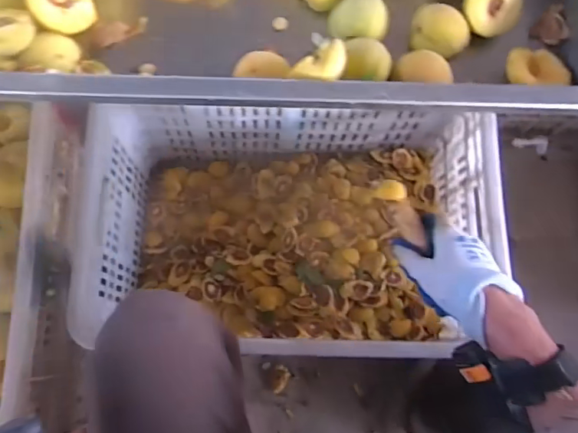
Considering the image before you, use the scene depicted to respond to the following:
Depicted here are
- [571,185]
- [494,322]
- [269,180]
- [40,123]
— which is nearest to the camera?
[494,322]

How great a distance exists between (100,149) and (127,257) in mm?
194

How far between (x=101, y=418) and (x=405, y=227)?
1.074 feet

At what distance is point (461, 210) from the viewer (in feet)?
2.274

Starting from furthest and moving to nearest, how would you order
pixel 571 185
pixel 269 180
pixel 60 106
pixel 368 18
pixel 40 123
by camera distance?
pixel 571 185 → pixel 269 180 → pixel 60 106 → pixel 40 123 → pixel 368 18

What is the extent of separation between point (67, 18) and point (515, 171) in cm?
88.1

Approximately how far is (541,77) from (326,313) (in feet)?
1.290

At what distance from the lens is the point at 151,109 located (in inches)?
27.12

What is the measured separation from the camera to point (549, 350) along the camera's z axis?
0.368 metres

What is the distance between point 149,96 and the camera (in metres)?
0.440

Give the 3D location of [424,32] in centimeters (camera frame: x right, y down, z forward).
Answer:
(13.6, -18.6, 49.7)

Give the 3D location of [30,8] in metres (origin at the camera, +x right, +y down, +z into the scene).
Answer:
(-0.244, -0.196, 0.442)

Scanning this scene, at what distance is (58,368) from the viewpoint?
2.029ft

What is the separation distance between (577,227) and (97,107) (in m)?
0.901

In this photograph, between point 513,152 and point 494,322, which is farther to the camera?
point 513,152

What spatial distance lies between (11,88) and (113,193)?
0.842ft

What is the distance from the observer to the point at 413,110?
709mm

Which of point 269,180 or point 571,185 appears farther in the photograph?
point 571,185

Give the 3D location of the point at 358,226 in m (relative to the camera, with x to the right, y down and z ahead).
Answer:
(0.110, 0.016, 0.762)

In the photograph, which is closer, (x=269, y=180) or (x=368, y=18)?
(x=368, y=18)

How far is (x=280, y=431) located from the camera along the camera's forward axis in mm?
776

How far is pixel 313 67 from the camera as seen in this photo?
1.433 ft

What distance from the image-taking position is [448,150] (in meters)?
0.757
